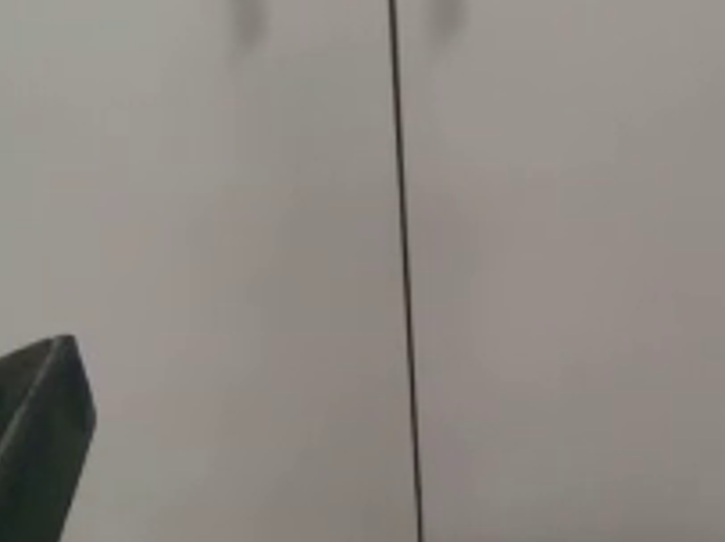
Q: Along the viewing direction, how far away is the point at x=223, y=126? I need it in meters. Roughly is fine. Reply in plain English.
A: The estimated depth of the point at x=223, y=126 from the camera is 0.51 m.
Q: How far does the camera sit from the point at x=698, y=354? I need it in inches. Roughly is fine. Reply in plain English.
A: The distance between the lens and the point at x=698, y=354 is 23 in.
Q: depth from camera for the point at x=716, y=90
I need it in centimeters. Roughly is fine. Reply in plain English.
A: The depth of the point at x=716, y=90 is 50 cm.
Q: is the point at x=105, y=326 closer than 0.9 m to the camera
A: yes
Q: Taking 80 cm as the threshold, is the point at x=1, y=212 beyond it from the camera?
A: no
